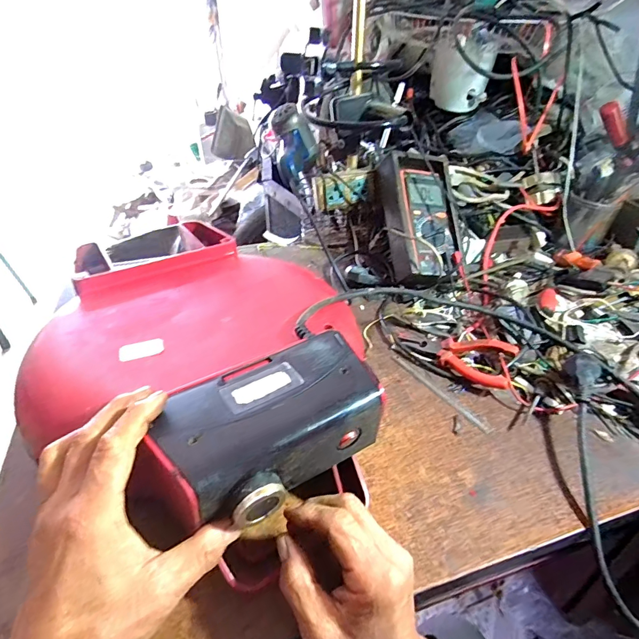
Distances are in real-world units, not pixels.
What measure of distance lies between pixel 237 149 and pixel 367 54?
1.492 meters

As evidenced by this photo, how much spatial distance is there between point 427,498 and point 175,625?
0.748 ft

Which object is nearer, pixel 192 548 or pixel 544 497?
pixel 192 548

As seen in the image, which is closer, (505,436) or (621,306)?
(505,436)

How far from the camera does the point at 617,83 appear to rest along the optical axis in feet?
2.690

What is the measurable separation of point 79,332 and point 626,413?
57.9cm

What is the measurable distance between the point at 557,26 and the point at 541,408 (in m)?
0.663

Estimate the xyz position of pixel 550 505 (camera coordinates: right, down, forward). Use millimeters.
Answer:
(212, 171, 382)

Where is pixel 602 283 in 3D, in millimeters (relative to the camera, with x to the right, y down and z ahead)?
(389, -50, 571)

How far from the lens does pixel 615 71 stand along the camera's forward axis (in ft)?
2.659

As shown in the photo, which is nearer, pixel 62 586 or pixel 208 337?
pixel 62 586

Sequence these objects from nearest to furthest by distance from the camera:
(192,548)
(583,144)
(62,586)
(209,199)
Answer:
1. (62,586)
2. (192,548)
3. (583,144)
4. (209,199)

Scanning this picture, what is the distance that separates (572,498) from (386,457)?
0.566ft

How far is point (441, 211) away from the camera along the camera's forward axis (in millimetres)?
657

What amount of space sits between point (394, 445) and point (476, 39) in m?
0.786

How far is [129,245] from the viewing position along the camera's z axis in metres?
2.137

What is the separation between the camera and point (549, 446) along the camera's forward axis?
0.431 metres

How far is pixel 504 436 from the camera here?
1.441 feet

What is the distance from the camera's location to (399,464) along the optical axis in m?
0.415

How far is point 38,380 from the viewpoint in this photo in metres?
0.361

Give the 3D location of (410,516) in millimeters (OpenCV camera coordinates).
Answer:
(82, 176, 373)

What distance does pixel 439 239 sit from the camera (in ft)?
2.124

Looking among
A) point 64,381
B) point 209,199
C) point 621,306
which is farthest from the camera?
point 209,199
